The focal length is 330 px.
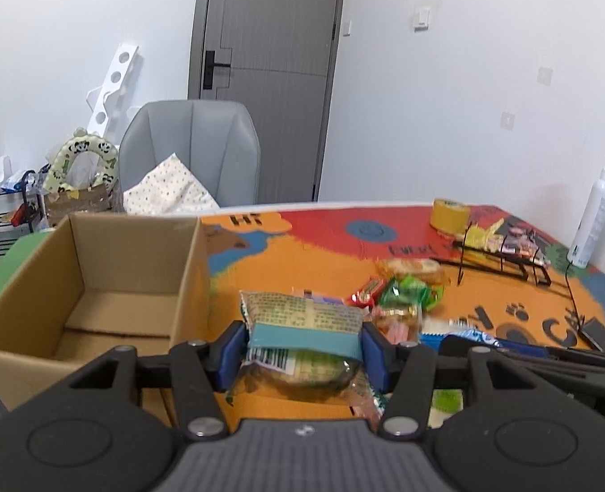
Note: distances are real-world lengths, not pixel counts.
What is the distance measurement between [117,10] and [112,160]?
0.895 m

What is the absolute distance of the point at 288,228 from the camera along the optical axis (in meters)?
0.565

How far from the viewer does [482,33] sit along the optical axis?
0.841 meters

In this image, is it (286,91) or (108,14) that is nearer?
(108,14)

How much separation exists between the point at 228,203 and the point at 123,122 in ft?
3.570

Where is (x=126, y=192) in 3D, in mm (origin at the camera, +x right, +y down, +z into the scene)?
(-546, -168, 927)

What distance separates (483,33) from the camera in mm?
841

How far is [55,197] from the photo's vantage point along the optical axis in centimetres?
135.4

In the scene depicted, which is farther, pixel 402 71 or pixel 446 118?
pixel 402 71

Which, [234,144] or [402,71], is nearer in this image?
[234,144]

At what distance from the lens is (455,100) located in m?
1.043

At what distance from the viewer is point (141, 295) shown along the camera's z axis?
347 mm

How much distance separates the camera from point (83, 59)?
1.343 m

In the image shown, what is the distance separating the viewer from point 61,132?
1480 millimetres

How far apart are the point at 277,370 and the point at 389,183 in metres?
1.479

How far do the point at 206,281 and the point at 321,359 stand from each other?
21.4cm

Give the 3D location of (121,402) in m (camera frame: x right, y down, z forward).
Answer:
(-0.041, 0.035, 0.061)
